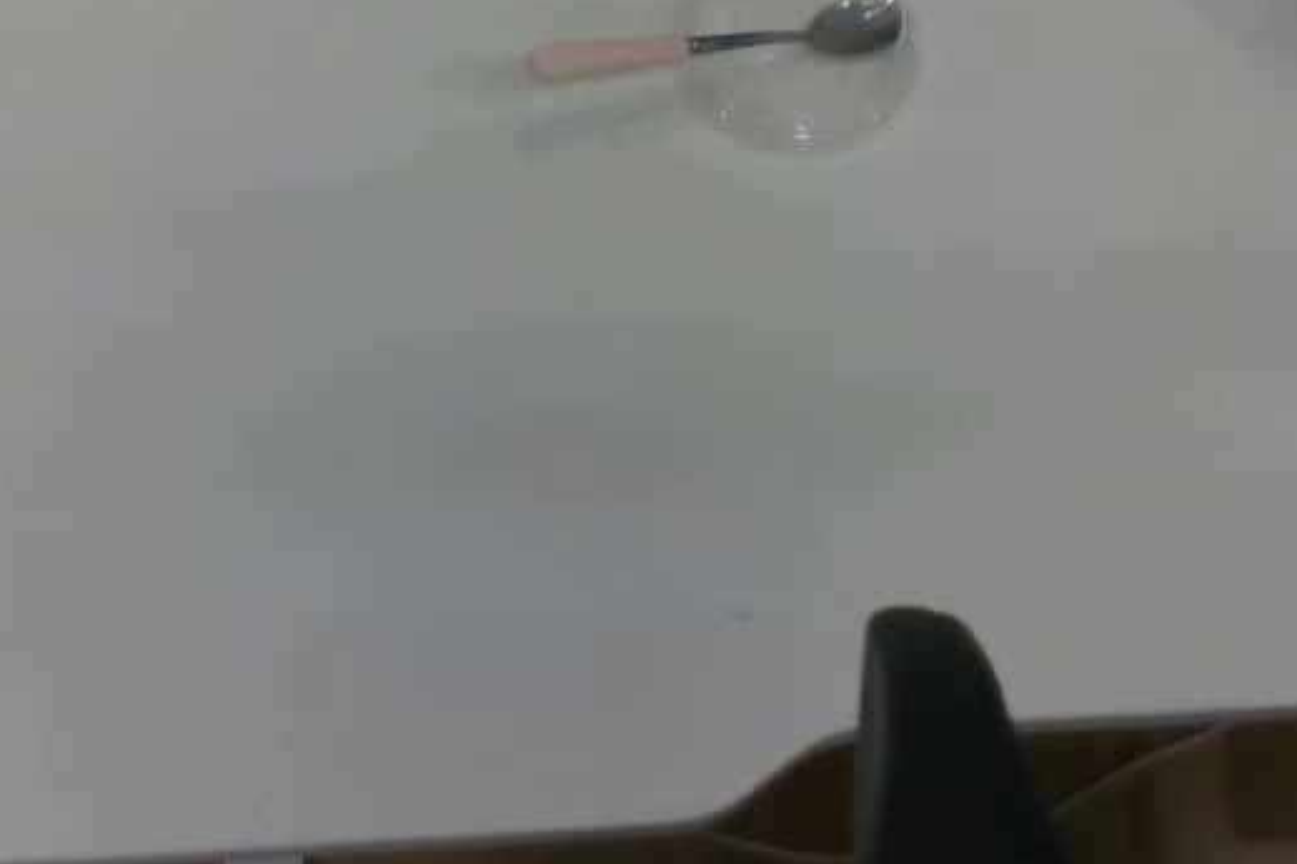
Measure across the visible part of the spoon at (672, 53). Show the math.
Physical size ≈ 13.3 cm
Edges: (539, 76), (902, 15)
Apparent size = √((902 − 539)² + (76 − 15)²) = 368 px
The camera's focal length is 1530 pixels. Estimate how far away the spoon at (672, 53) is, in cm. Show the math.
Depth = focal length × physical size / apparent size = 1530 × 13.3 / 368 = 55.3 cm
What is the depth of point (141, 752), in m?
0.453
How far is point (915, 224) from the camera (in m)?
0.530
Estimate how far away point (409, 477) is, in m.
0.490
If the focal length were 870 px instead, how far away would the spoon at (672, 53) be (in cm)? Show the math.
Depth = focal length × physical size / apparent size = 870 × 13.3 / 368 = 31.4 cm
